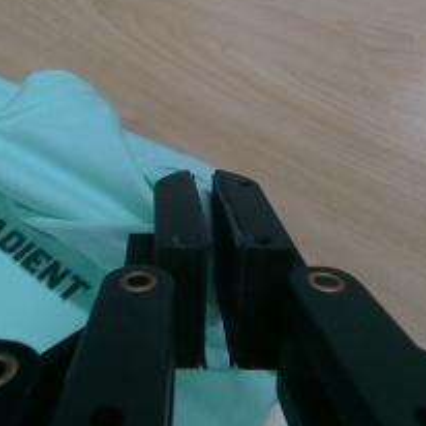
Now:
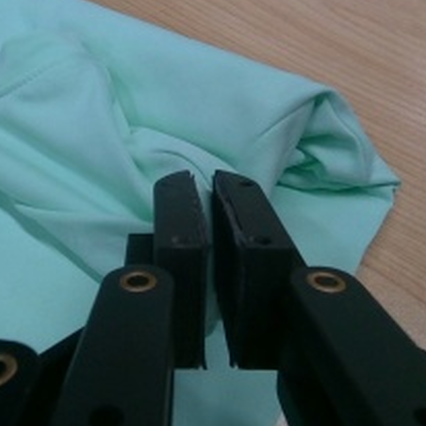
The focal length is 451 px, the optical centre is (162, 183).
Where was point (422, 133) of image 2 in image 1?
[371, 186]
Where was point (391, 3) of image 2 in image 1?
[344, 66]
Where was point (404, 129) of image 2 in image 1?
[355, 183]
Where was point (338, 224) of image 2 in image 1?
hidden
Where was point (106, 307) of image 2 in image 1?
on the gripper
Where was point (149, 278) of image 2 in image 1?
on the gripper
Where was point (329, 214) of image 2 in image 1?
hidden
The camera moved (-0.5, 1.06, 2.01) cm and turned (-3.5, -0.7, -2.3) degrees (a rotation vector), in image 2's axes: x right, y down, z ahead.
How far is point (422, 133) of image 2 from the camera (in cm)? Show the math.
Same point in image 1: (371, 186)
Lens distortion: small
Corrected for the turn = (371, 186) rotated by (3.5, 0.7, 2.3) degrees = (378, 167)
Parallax in x = 378 - 422 = -44 px
Pixels from centre = 378 - 162 = 216 px
Depth = (focal length · move right - pixels from centre · move ahead) / parallax = (451 · (-0.5) - 216 · 2.01) / (-44) = (-225.5 - 434.16) / (-44) = -659.66 / (-44) = 15.0 cm
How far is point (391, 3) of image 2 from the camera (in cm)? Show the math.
Same point in image 1: (344, 66)
Lens distortion: small
Corrected for the turn = (344, 66) rotated by (3.5, 0.7, 2.3) degrees = (359, 43)
Parallax in y = 43 - 3 = 40 px
Pixels from centre = 43 - 183 = -140 px
Depth = (focal length · move down - pixels from centre · move ahead) / parallax = (451 · 1.06 - (-140) · 2.01) / 40 = (478.06 - (-281.4)) / 40 = 759.46 / 40 = 19.0 cm
